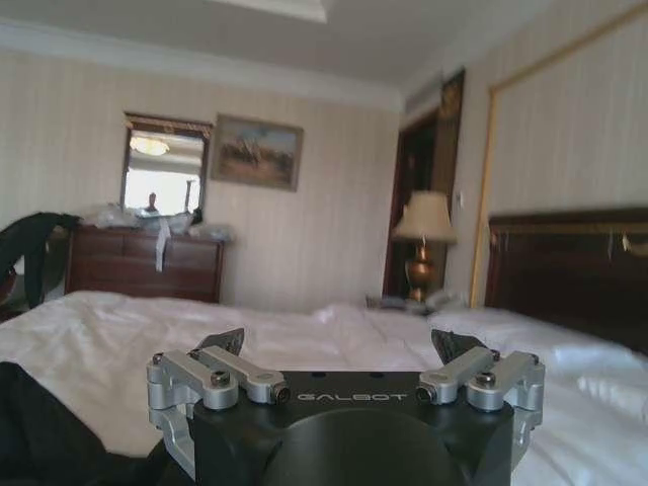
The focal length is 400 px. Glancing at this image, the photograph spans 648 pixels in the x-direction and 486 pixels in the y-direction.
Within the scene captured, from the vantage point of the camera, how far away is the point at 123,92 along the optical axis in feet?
11.46

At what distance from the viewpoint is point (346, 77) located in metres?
3.81

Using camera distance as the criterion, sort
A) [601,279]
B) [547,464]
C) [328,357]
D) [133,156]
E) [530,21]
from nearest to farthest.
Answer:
[547,464]
[328,357]
[601,279]
[530,21]
[133,156]

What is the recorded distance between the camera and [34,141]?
132.84 inches

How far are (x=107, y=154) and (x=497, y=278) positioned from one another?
129.74 inches

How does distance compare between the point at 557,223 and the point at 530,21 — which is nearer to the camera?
the point at 557,223

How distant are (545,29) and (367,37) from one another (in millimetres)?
1361

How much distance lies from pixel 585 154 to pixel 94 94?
3.70 m

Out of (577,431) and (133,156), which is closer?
(577,431)

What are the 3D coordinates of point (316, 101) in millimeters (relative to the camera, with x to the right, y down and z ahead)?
(-25, -1397, 3825)

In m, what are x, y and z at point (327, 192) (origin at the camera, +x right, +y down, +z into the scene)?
(0.083, -0.521, 3.884)

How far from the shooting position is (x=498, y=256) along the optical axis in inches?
84.86

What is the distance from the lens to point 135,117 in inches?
136.16

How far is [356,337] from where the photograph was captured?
1285 mm

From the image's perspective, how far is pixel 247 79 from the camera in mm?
3693

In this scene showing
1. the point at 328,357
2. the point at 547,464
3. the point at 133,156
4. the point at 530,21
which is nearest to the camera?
the point at 547,464

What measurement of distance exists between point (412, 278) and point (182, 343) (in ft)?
5.96

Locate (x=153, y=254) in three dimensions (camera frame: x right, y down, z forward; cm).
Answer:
(-131.4, 6.8, 313.6)

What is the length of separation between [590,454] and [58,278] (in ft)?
11.12

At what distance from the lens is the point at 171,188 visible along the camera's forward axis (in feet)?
11.70

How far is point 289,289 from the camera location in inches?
151.35

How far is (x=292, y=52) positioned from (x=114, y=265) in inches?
90.33

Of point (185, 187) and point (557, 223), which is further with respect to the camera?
point (185, 187)
